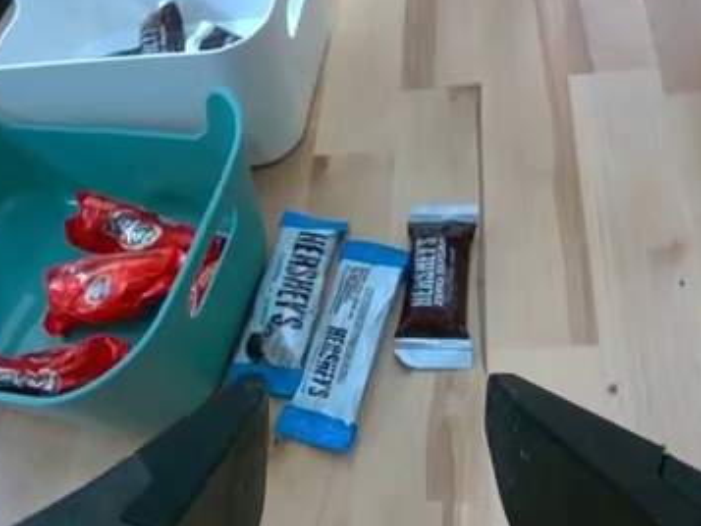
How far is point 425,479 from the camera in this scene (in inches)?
9.32

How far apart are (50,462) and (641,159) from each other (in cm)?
29.8

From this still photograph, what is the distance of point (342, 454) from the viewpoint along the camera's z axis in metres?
0.247

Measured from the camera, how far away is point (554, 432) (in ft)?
0.268

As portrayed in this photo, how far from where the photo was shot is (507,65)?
0.349 meters

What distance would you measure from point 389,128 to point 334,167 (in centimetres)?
3.7

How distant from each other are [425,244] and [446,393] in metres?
0.066

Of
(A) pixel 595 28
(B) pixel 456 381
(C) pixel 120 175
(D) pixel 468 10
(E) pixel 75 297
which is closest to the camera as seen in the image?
(B) pixel 456 381

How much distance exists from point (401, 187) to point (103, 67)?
0.149m

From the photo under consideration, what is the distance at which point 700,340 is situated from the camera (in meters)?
0.248

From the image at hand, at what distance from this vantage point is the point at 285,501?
0.241 meters

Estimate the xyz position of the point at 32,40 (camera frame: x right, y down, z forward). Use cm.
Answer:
(-19.7, -13.8, 38.9)

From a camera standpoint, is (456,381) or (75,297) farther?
(75,297)

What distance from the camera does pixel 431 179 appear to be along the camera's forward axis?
12.44 inches

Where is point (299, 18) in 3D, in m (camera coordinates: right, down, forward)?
(-0.026, -0.123, 0.325)

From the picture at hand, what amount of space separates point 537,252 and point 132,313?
0.182m

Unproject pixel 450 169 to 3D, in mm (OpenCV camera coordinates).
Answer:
(49, -46, 317)

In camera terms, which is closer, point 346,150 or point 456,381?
point 456,381

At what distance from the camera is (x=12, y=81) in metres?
0.300

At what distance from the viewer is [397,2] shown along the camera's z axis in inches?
15.64

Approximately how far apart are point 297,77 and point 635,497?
0.964 ft

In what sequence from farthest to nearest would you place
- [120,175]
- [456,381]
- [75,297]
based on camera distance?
[120,175]
[75,297]
[456,381]

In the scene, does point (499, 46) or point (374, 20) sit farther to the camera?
point (374, 20)
